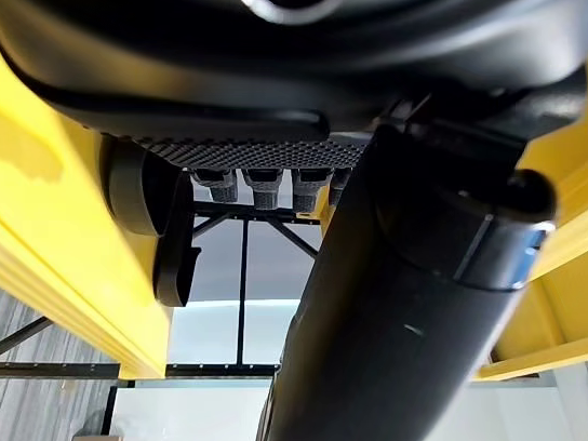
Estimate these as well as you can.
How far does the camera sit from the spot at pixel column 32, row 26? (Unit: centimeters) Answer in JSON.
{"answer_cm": 5.0}
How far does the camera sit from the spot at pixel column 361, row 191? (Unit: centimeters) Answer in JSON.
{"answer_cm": 6.3}
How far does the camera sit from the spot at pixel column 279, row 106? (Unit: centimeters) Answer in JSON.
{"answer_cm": 6.0}
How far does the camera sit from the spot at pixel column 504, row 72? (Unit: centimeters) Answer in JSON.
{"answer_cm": 5.2}
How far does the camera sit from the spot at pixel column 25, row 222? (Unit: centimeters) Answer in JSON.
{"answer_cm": 21.7}
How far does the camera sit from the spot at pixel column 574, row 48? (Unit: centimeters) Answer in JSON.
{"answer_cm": 4.9}
